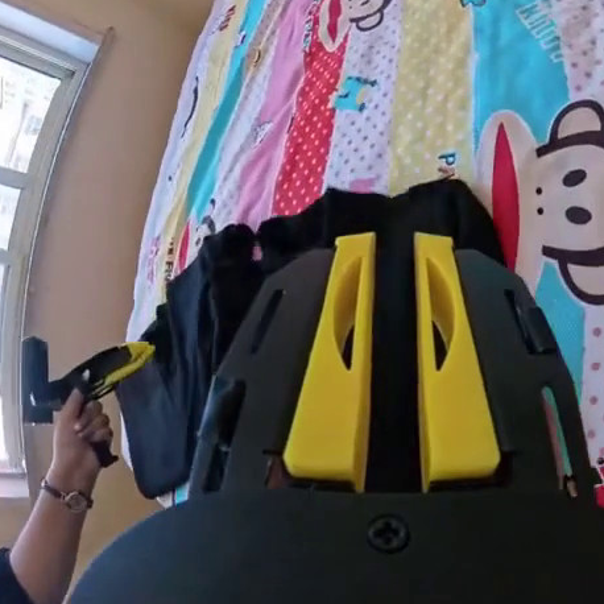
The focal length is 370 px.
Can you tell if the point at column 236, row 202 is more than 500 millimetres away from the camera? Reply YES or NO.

YES

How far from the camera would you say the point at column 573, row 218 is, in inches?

The point at column 573, row 218 sits about 12.9 inches away.

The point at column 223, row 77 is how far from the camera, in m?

It's about 1.018 metres away.

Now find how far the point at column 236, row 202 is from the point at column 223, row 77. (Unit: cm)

Around 51.8 centimetres.

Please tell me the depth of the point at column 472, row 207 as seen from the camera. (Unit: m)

It's roughly 0.395 metres from the lens.

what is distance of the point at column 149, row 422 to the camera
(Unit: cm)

The depth is 99.0 centimetres.

